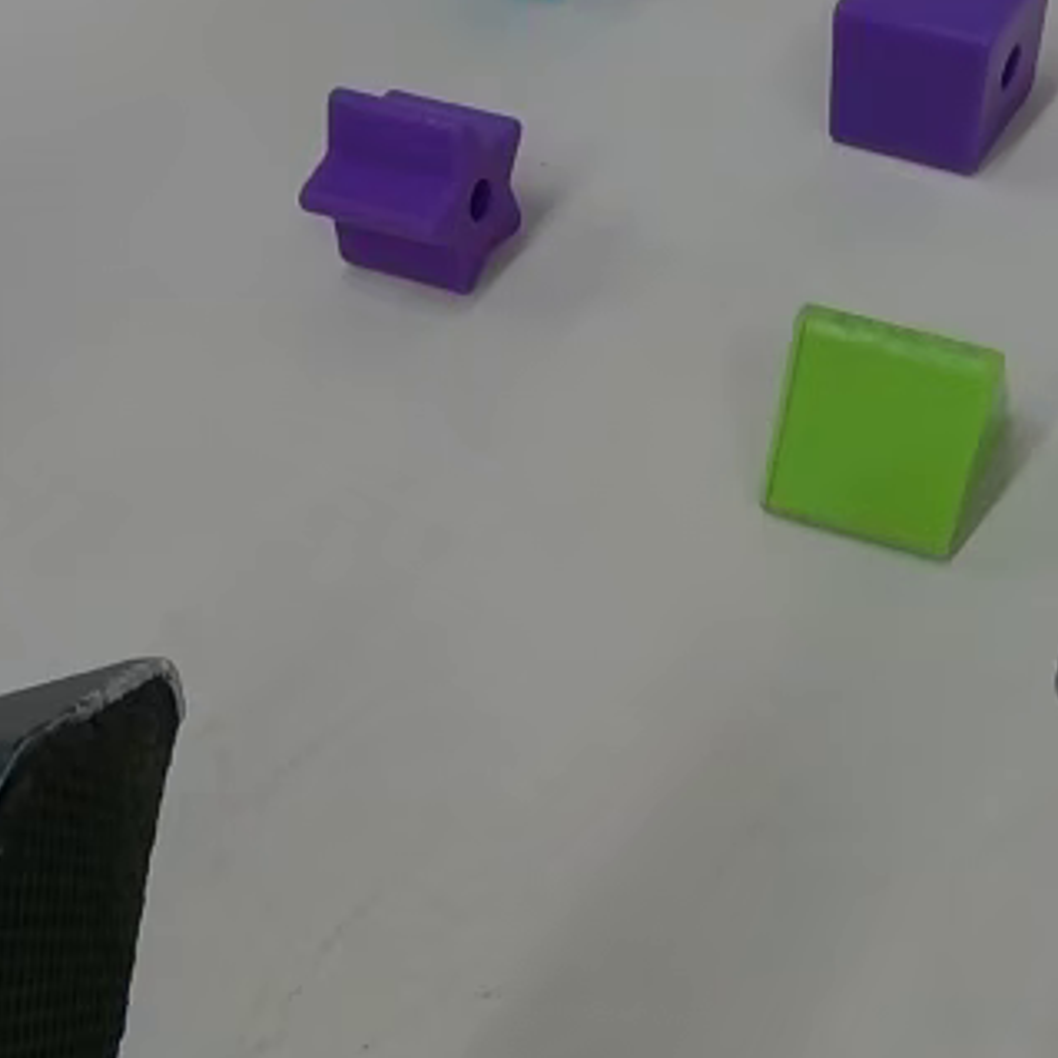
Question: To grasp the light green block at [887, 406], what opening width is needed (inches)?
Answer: 1.1 inches

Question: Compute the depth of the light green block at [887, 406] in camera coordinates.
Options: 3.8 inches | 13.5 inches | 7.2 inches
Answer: 7.2 inches

